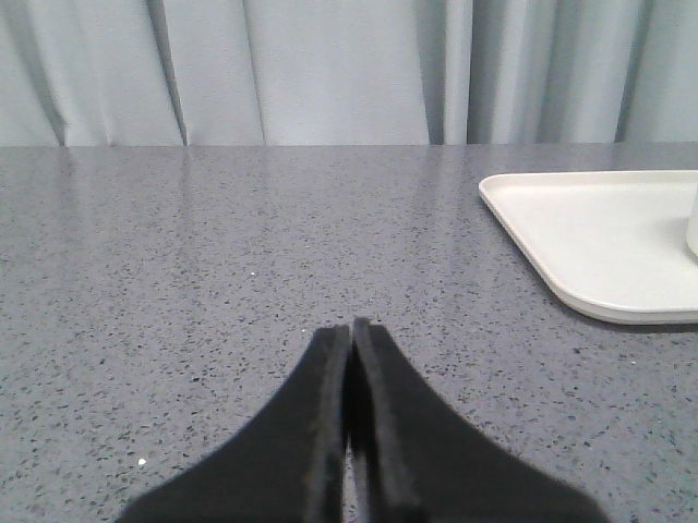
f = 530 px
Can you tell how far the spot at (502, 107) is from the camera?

598 mm

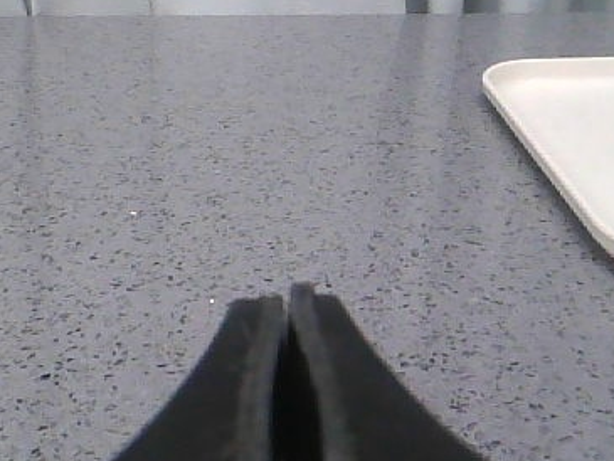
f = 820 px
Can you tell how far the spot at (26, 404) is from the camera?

227 mm

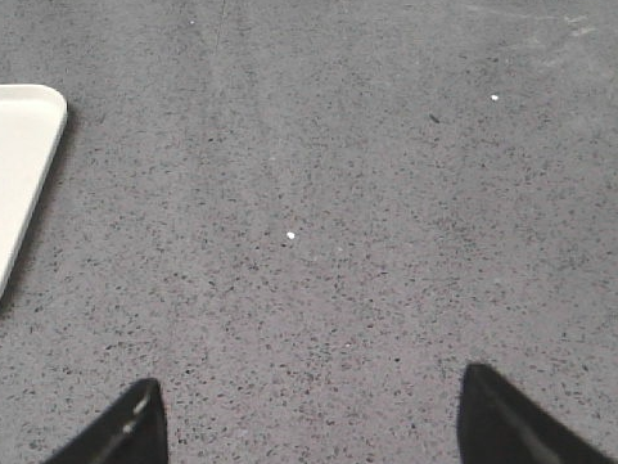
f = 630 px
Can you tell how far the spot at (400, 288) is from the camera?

359 mm

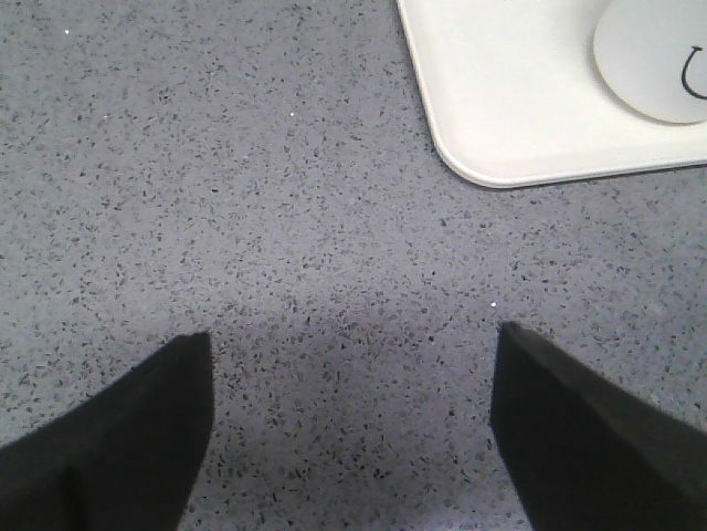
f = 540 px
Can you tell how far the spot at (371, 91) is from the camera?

301 mm

